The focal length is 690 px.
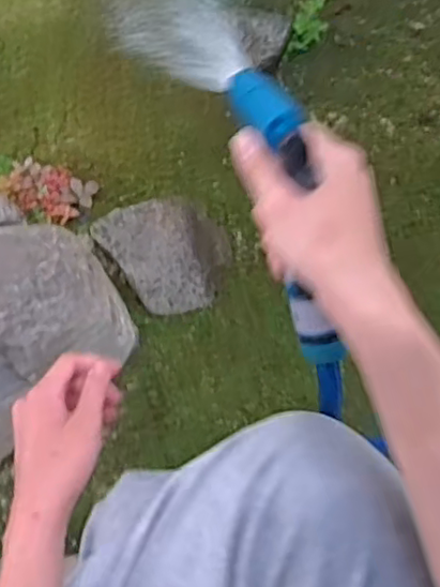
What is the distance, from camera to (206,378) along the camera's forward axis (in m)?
1.25

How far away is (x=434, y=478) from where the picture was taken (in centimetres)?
42.4

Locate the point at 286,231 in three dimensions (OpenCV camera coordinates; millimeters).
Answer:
(41, -39, 430)

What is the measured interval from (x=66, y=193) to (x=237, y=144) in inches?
38.49

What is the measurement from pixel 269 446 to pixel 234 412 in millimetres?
744

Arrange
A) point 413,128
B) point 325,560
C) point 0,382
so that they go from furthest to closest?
point 413,128 → point 0,382 → point 325,560

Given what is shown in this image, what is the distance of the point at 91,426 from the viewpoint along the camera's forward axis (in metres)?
0.55

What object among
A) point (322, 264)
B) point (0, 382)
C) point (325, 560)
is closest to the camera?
point (322, 264)

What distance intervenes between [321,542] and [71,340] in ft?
2.38

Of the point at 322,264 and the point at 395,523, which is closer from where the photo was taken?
the point at 322,264

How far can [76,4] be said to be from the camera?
62.34 inches

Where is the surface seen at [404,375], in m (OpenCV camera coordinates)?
(0.107, 0.047, 0.418)

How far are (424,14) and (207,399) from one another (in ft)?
3.12

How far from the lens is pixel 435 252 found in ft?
4.36

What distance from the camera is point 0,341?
1.08 m

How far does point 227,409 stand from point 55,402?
710 millimetres

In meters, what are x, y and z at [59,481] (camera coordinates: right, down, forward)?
(-0.121, 0.140, 0.519)

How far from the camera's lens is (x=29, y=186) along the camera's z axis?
1.39m

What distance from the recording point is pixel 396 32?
58.69 inches

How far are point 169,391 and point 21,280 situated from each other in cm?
32.0

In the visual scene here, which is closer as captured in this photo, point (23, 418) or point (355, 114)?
point (23, 418)

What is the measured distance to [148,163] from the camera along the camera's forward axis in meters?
1.44

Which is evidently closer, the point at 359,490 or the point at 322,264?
the point at 322,264
